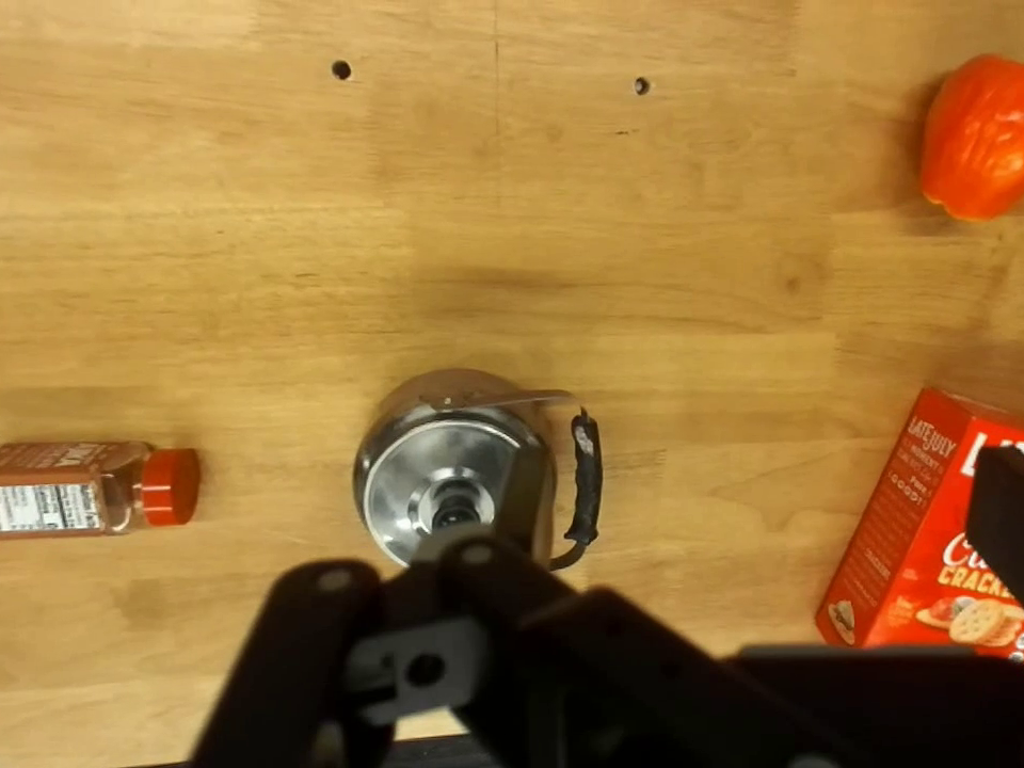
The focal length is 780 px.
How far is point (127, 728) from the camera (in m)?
0.521
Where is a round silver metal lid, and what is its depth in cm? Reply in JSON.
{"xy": [432, 476], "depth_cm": 40.1}
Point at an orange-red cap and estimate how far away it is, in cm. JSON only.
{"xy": [171, 473], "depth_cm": 43.0}
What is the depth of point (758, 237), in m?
0.470
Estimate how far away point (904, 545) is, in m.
0.498
